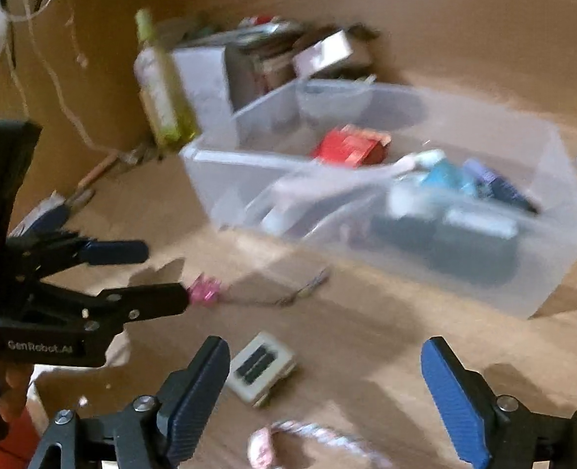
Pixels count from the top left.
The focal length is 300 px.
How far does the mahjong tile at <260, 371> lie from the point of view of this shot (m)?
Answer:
The camera is 0.140 meters from the mahjong tile at <260, 371>.
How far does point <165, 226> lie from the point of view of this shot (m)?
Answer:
The camera is 0.280 meters from point <165, 226>.
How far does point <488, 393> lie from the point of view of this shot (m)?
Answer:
The camera is 0.065 meters from point <488, 393>.
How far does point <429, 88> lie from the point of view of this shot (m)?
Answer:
The camera is 0.323 meters from point <429, 88>.
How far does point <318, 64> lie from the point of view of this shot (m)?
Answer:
The camera is 0.316 meters from point <318, 64>.
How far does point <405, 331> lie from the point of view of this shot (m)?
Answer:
The camera is 0.157 meters from point <405, 331>.
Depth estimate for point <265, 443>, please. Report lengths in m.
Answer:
I'd estimate 0.114 meters.
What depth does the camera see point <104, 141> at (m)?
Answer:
Approximately 0.428 meters.
